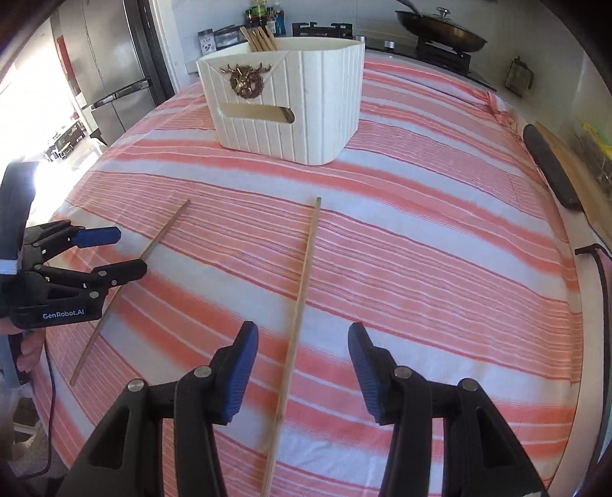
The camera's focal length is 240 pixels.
how much deeper in the frame is the point at (180, 137) than the point at (265, 213)
Answer in a sentence.
Along the optical axis, the point at (180, 137) is offset behind the point at (265, 213) by 3 in.
Calculate the distance from the point at (263, 422) to the point at (180, 137). Reply in plain English.
Straight-line distance, the point at (263, 422) to the point at (180, 137): 15 in.
the depth at the point at (209, 148)? Tell me briefly.
The point at (209, 148) sits 10 in from the camera.
